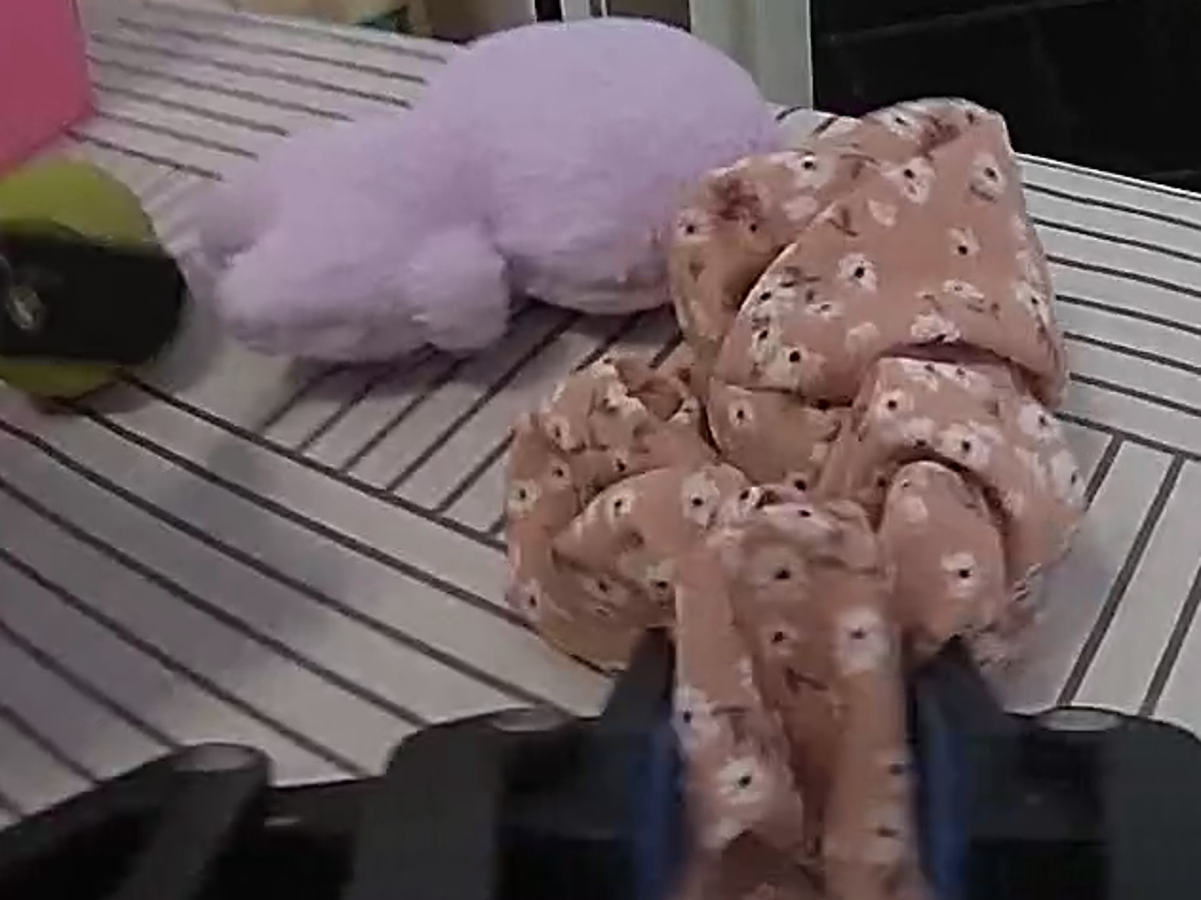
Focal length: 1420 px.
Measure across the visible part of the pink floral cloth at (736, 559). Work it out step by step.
True size: about 6.5 cm
Edges: (524, 611), (1077, 476)
Apparent size = sqrt((1077 - 524)^2 + (611 - 476)^2) = 569 px
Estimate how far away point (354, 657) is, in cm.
18.5
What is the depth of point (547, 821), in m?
0.097
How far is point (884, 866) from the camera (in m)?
0.120
